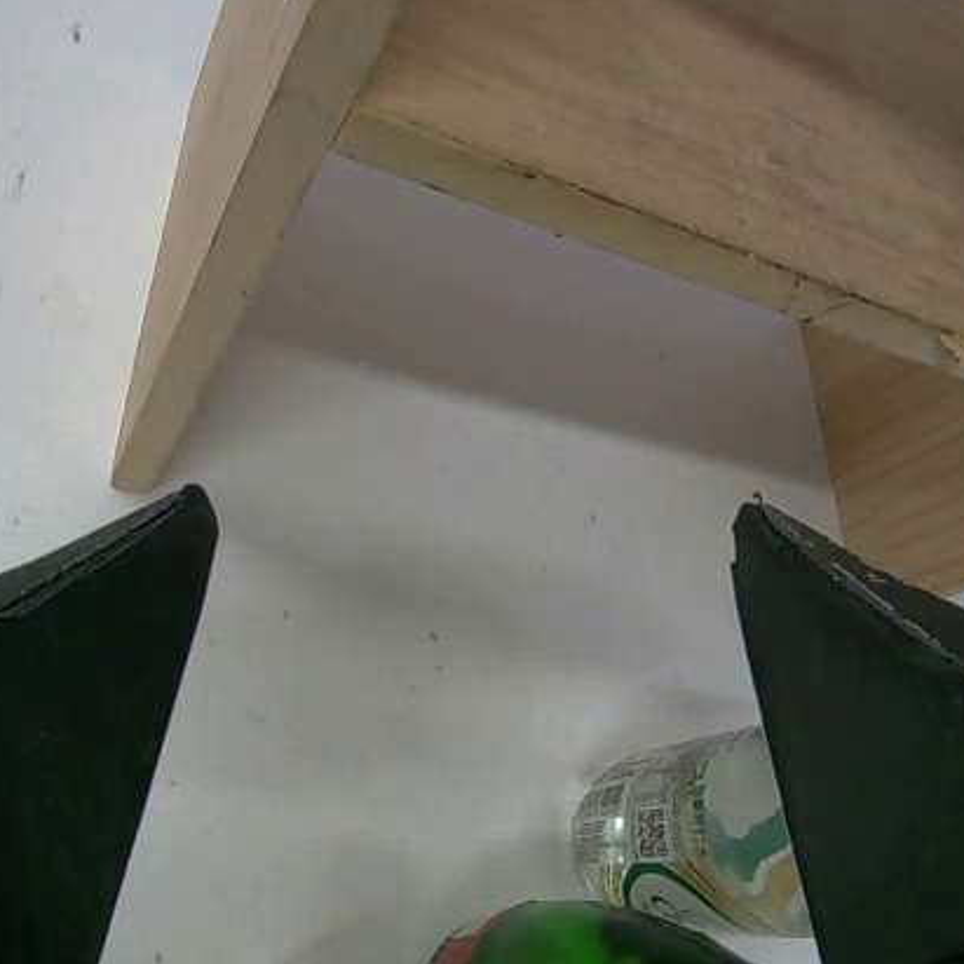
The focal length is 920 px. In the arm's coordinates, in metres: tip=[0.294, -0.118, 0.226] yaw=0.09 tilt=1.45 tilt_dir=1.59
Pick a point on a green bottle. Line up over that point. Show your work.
Green bottle: at (589, 932)
Where the gripper would land: (168, 747)
Offset right in the image ≈ 0.107 m
Offset up in the image ≈ -0.054 m
Image right, in the arm's axes = (cos(yaw), sin(yaw)) = (cos(0.09), sin(0.09)) = (0.996, 0.090)
Image up, in the arm's axes = (-sin(yaw), cos(yaw)) = (-0.090, 0.996)
Move = offset right × image right + offset up × image up = 0.107 × (0.996, 0.090) + (-0.054) × (-0.090, 0.996) = (0.111, -0.044) m
Target = tip + move = (0.294, -0.118) + (0.111, -0.044) = (0.405, -0.162) m
Length of the move = √(0.111² + (-0.044)²) = 0.119 m
Lined up already (within 0.02 m)? 0.119 ≥ 0.02, so no
